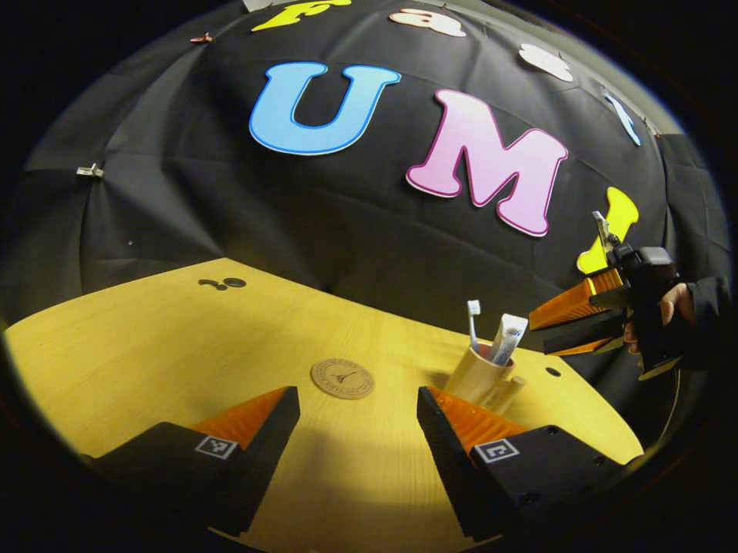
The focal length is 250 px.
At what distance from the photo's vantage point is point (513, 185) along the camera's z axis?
444 mm

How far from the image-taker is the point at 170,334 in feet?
0.81

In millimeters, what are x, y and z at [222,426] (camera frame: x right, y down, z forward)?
(-69, 79, 79)

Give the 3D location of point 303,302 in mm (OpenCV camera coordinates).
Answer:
(-137, 61, 499)

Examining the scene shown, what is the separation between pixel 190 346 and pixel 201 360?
34 mm

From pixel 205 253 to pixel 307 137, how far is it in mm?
415

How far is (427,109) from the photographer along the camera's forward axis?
40.1 centimetres

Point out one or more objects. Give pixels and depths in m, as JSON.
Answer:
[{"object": "cup", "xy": [480, 378], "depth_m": 0.275}, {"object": "worktop", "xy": [180, 345], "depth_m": 0.241}, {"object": "toothpaste", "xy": [506, 338], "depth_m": 0.261}, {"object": "coaster", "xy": [341, 378], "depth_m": 0.303}]

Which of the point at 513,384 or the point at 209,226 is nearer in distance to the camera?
the point at 513,384

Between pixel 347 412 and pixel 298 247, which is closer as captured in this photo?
pixel 347 412

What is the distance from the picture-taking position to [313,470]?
5.92 inches

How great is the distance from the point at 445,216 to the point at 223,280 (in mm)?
495

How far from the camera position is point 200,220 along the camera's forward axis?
1.657 feet

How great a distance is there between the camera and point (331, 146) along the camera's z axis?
1.414 feet

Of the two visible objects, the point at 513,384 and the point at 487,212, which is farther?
the point at 487,212

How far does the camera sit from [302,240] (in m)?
0.54

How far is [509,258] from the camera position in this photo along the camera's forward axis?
1.656ft

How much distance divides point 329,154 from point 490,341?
63.6 cm
